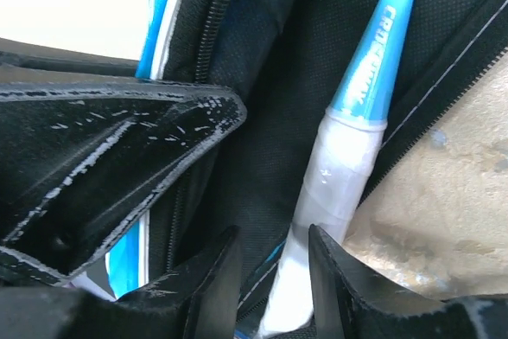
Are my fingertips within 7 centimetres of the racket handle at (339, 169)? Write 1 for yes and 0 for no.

1

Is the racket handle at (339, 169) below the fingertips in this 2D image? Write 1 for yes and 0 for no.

0

